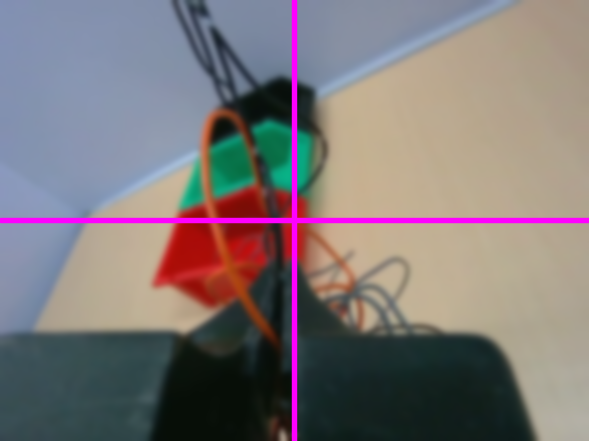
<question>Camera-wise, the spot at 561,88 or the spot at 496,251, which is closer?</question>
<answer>The spot at 496,251, I think.</answer>
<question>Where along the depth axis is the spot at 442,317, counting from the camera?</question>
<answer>The camera is 31.8cm from the spot at 442,317.</answer>
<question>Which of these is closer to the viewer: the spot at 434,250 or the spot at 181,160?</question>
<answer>Closer: the spot at 434,250</answer>
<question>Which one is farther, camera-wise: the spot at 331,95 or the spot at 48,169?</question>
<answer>The spot at 48,169 is farther.</answer>
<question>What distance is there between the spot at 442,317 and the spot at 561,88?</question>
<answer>approx 28.7cm</answer>
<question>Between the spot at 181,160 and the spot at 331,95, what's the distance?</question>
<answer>Roughly 34.8cm in a straight line.</answer>
